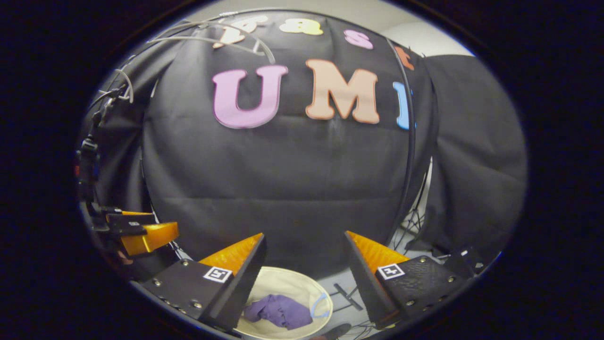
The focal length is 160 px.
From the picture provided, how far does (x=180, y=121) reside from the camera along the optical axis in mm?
406

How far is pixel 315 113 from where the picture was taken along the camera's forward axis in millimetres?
501

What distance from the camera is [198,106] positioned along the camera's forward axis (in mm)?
419

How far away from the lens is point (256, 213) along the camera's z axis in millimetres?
535

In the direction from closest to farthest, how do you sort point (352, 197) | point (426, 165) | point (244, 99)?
1. point (244, 99)
2. point (352, 197)
3. point (426, 165)

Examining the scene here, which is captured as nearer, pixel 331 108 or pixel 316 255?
pixel 331 108

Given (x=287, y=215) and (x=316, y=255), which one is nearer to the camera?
(x=287, y=215)

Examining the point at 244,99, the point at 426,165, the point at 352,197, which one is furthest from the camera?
the point at 426,165

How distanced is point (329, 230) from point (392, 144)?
1.738 feet

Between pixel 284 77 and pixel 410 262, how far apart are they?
2.038 ft

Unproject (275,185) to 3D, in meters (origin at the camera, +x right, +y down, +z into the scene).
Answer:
(-0.100, 0.047, 0.534)

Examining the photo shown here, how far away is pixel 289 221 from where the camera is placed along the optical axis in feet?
1.85

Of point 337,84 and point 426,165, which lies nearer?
point 337,84

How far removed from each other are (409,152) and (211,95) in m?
0.70

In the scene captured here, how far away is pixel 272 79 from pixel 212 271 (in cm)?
59.9

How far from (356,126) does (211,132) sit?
554 mm

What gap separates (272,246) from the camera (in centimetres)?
56.7

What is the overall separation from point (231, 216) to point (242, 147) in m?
0.30

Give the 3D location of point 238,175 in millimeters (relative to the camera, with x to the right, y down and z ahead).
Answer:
(-233, 9, 504)

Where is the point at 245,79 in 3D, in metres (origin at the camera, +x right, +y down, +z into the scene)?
(-0.218, -0.405, 0.436)

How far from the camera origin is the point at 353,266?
0.333 ft

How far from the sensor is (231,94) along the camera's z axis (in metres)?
0.44

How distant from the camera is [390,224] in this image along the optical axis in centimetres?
70.0
